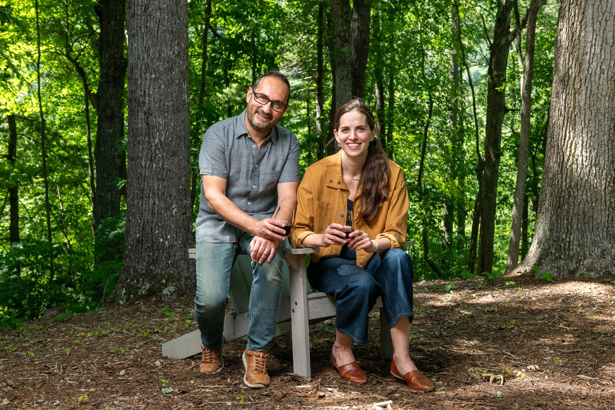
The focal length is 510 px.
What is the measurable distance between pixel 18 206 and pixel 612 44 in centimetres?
1638

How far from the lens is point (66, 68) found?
13.3m

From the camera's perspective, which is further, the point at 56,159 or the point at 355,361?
the point at 56,159

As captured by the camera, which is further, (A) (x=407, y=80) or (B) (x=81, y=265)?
(A) (x=407, y=80)

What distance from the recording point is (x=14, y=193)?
15.1 meters

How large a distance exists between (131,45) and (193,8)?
6379mm

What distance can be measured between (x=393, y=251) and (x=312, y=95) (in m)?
12.6

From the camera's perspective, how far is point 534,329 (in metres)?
3.85

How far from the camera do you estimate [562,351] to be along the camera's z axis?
3.40m

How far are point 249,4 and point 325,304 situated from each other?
305 inches

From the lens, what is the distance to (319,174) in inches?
125

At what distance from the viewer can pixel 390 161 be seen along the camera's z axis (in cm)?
328

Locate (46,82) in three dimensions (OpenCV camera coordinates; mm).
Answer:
(-3845, -1802, 7473)

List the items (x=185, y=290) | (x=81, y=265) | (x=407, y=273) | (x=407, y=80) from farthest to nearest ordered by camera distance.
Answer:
(x=407, y=80) → (x=81, y=265) → (x=185, y=290) → (x=407, y=273)

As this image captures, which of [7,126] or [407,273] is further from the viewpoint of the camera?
[7,126]

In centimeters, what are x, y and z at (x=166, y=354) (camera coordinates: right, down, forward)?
(-98, 104, 353)

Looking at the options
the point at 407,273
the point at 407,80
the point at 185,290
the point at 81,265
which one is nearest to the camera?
the point at 407,273

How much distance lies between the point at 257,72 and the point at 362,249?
722 cm

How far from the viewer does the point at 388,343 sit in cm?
340

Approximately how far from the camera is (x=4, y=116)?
14594 millimetres

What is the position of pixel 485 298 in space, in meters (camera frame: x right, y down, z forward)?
(1.69, 0.89, 4.83)

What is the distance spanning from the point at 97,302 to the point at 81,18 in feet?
25.0

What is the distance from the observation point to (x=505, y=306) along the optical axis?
14.8 feet
